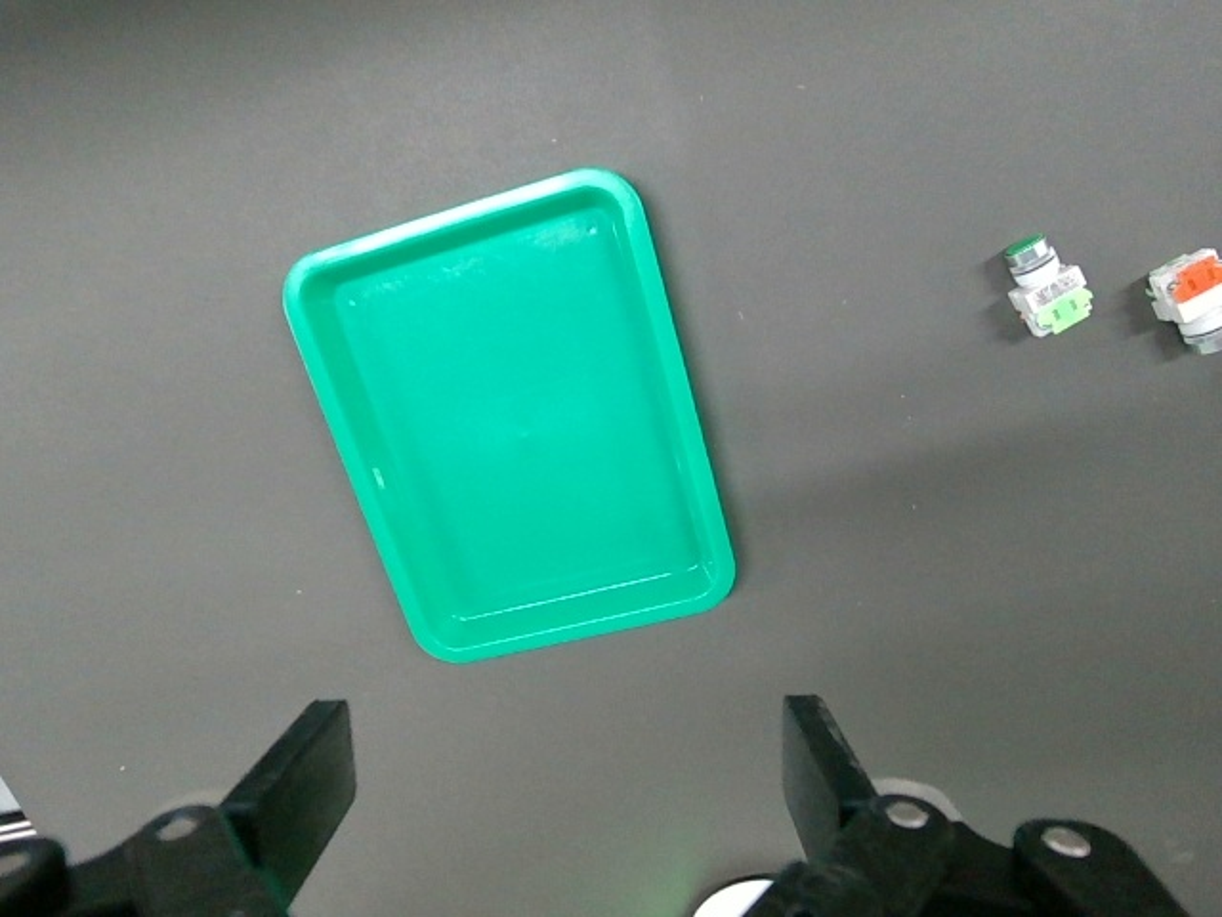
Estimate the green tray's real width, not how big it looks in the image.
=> Around 25.9 cm
